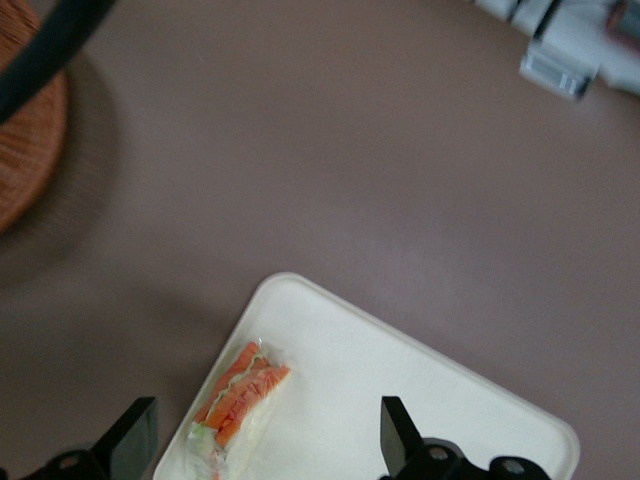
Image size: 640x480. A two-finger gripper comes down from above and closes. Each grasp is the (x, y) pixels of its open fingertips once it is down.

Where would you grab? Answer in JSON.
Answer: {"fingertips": [[203, 390], [251, 426]]}

